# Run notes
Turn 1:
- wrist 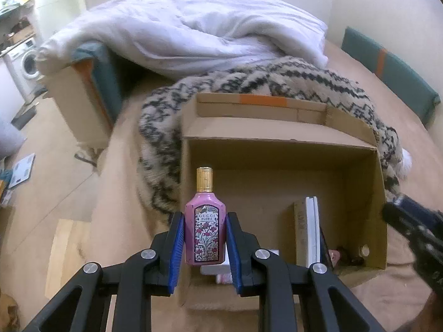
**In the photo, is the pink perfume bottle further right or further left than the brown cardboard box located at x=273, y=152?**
left

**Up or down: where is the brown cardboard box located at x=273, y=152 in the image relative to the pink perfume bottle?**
up

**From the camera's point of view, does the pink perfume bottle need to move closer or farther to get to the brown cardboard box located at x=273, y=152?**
farther

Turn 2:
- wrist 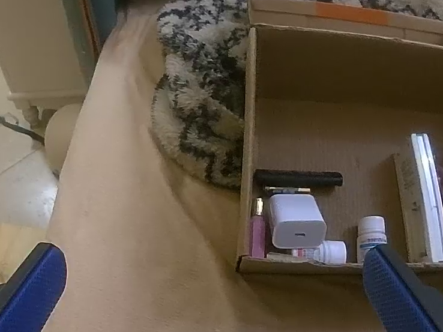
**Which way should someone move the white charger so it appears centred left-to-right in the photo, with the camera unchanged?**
left

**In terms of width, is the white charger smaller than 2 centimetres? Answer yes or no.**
no

